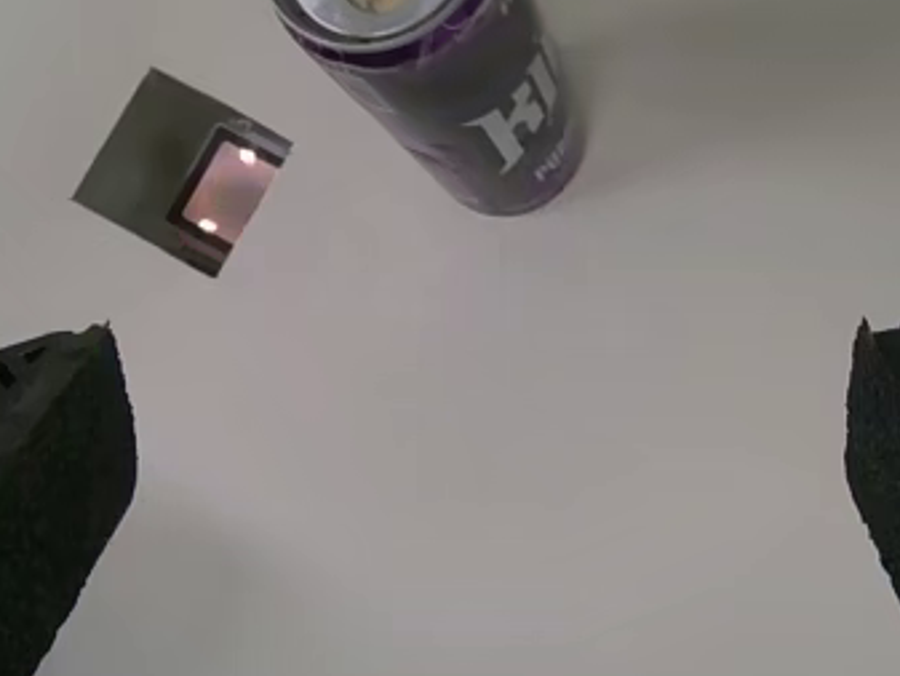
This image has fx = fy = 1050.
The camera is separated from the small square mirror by 40 centimeters.
